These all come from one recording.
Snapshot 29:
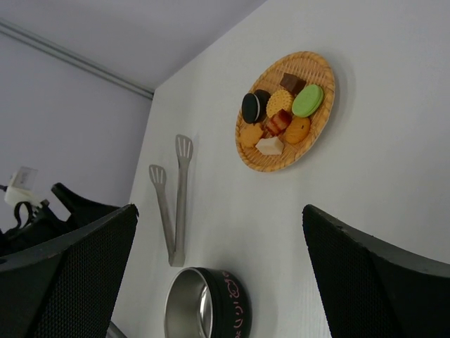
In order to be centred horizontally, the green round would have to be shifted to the left.
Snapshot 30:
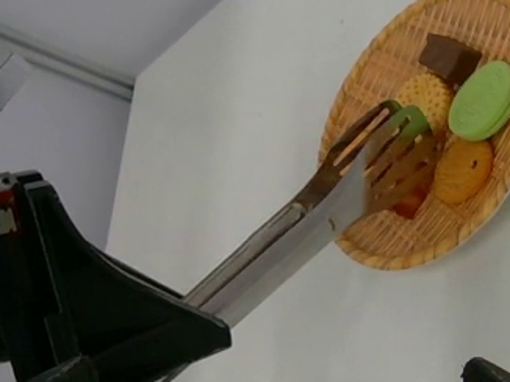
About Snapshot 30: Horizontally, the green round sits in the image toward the right.
